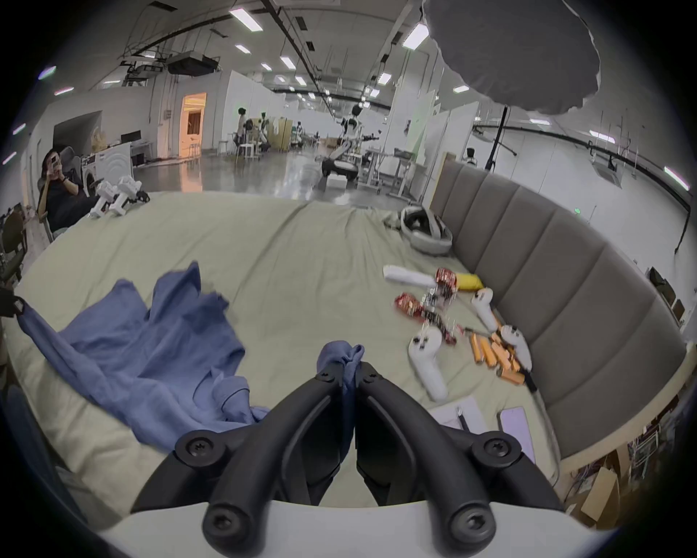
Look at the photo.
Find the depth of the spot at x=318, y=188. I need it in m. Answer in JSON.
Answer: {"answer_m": 3.028}
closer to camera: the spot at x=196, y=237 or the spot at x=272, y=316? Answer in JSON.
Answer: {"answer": "spot at x=272, y=316"}
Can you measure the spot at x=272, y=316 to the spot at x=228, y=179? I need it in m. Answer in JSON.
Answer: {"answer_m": 3.785}
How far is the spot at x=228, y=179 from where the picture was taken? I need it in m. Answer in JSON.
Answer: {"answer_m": 2.989}
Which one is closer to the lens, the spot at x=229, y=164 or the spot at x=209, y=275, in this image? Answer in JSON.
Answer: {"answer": "spot at x=209, y=275"}
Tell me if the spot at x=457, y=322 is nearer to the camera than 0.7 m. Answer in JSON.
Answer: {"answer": true}
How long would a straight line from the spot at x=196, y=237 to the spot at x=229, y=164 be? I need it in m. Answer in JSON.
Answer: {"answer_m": 4.969}
